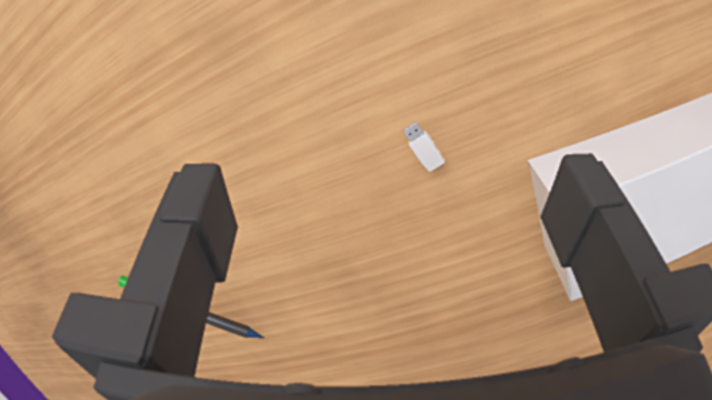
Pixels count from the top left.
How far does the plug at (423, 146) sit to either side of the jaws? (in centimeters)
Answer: Right: 2.5 cm.
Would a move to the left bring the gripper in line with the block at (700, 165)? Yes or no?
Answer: No.
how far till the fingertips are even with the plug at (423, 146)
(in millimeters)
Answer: 88 mm.
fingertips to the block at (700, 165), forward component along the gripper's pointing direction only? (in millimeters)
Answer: 31 mm.
